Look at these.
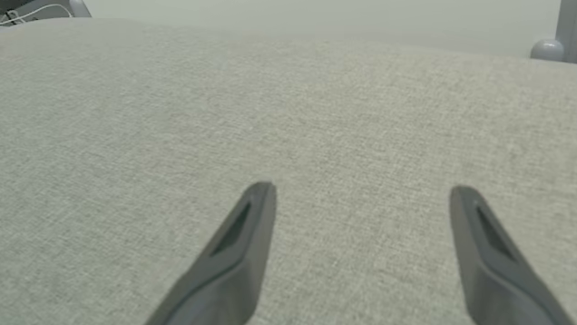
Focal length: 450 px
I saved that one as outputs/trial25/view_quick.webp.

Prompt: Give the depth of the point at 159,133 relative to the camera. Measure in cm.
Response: 26.2 centimeters.

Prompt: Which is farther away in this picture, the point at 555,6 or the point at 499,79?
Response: The point at 555,6.

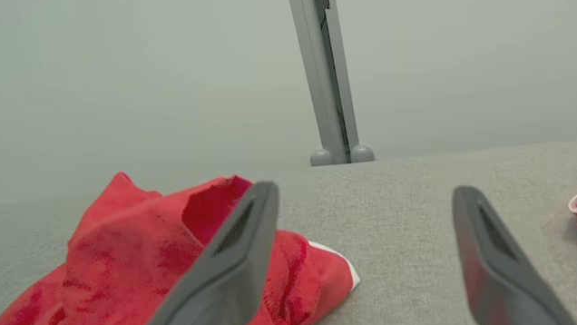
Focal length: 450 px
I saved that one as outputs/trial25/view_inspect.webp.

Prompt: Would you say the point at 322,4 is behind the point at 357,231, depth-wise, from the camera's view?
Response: Yes.

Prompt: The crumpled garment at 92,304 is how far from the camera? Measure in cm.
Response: 22.6 centimeters.

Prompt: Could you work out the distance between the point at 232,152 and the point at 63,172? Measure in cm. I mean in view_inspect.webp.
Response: 34.3 centimeters.

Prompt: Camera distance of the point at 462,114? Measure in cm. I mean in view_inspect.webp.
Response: 67.0 centimeters.

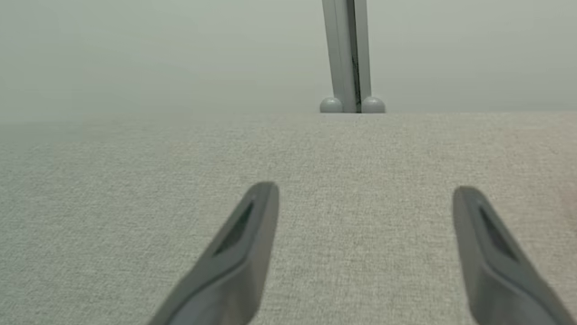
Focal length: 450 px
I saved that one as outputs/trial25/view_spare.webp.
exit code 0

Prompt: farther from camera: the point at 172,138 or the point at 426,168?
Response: The point at 172,138.

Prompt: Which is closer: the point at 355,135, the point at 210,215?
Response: The point at 210,215.

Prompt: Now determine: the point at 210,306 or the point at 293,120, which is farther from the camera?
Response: The point at 293,120.

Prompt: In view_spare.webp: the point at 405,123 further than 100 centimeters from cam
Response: No.

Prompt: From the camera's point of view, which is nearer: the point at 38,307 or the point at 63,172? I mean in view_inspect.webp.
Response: The point at 38,307.

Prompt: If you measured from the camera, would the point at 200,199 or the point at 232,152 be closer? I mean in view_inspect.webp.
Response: The point at 200,199.

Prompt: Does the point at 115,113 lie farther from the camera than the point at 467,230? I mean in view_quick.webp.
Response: Yes.

